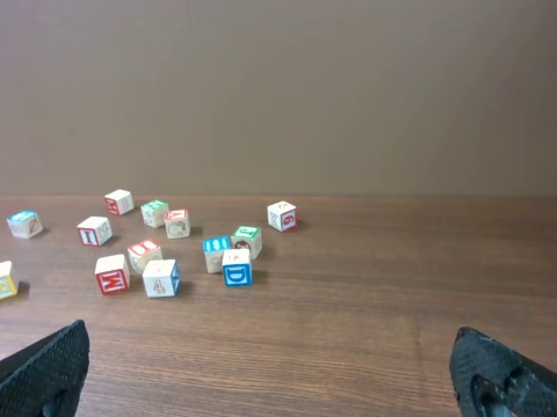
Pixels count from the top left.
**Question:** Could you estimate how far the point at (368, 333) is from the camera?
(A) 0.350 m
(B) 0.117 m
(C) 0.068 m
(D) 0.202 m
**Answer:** A

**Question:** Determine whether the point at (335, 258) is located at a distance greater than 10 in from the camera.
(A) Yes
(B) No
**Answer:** A

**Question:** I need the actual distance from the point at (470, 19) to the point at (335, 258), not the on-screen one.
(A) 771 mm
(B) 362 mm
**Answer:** B

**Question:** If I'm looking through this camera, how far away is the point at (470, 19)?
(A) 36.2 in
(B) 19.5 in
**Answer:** B

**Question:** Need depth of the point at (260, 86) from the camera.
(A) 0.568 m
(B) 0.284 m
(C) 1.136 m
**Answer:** A

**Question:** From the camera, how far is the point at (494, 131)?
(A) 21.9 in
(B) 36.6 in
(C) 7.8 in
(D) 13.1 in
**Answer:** A

